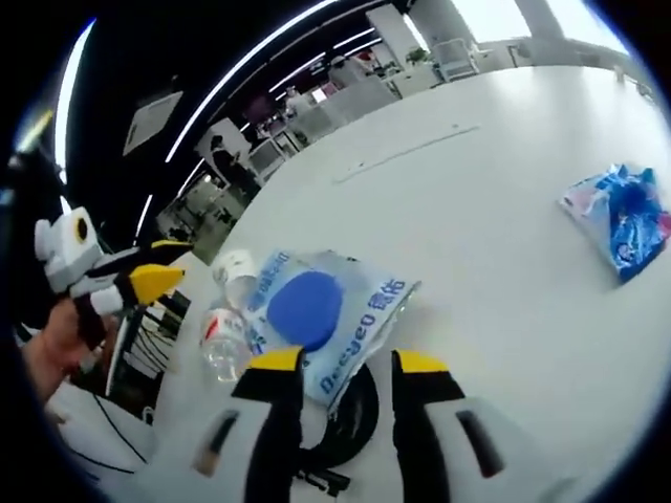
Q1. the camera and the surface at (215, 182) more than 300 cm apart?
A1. Yes.

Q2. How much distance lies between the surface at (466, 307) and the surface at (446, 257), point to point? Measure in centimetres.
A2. 5.1 cm.

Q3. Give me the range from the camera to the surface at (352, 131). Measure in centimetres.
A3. 67.9 cm.

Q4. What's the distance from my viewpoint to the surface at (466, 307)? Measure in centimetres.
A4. 13.4 cm.

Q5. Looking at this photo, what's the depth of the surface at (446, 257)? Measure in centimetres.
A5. 17.2 cm.

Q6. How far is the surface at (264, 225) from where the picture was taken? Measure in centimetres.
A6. 49.0 cm.

